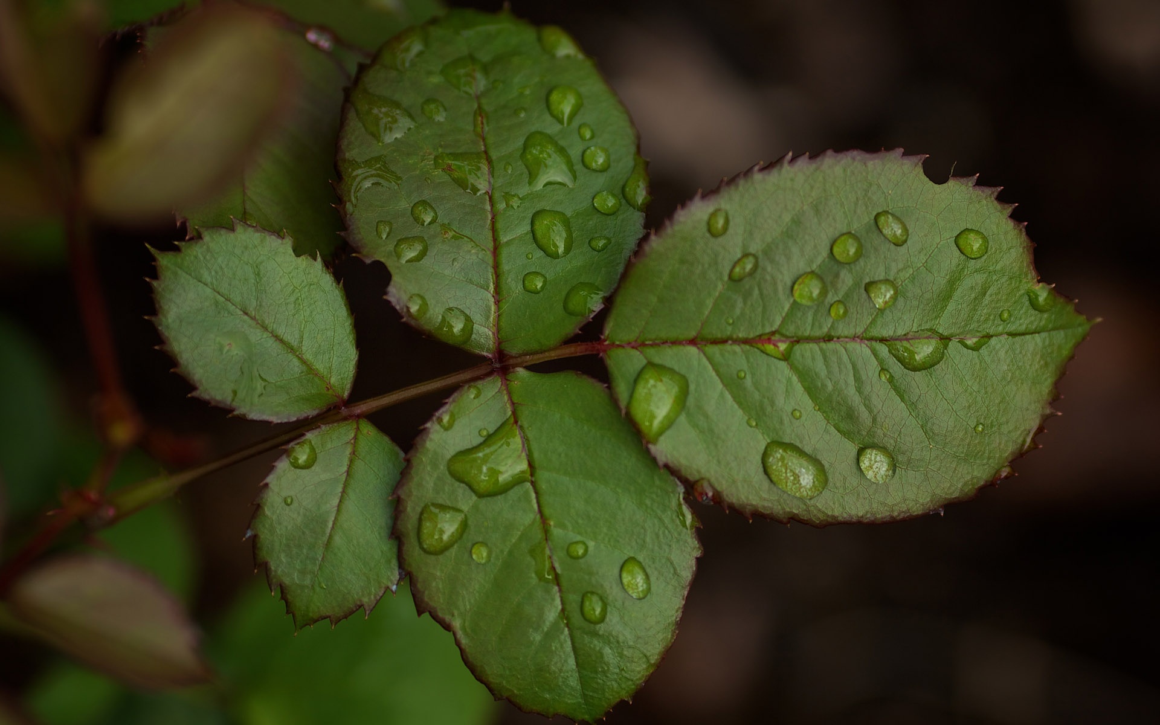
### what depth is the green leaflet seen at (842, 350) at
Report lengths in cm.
Roughly 9.9 cm.

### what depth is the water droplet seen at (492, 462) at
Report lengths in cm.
Roughly 9.9 cm.

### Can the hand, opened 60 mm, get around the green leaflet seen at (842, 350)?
Yes.

